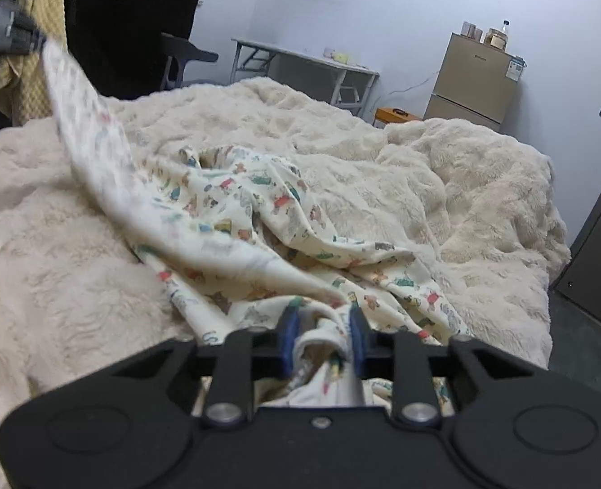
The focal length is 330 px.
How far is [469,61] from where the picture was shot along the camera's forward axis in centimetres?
121.9

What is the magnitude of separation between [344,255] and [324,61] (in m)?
1.738

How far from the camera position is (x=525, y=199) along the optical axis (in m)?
0.522

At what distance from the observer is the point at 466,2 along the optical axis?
1356mm

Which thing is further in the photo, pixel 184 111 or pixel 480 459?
pixel 184 111

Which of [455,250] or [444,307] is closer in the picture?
[444,307]

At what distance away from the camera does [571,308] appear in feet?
4.851

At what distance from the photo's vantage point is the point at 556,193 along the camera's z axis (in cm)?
141.9

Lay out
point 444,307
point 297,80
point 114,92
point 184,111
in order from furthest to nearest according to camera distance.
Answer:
point 297,80
point 114,92
point 184,111
point 444,307

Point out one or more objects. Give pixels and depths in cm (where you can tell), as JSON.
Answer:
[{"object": "fluffy blanket", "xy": [468, 196], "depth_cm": 57.1}, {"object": "printed garment", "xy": [239, 209]}, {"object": "fridge", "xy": [475, 79], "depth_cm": 123.8}]

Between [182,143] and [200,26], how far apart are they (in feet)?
6.395

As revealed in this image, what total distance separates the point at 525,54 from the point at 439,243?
159.3cm

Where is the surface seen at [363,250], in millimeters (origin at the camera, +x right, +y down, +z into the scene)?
(62, 6, 322)

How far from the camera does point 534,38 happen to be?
119.2 cm

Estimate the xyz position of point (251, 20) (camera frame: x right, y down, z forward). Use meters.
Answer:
(-0.448, -1.878, 2.314)

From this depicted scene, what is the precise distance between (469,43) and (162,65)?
1.916 m

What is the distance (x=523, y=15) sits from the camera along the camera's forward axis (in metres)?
1.176

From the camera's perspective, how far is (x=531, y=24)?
1167mm
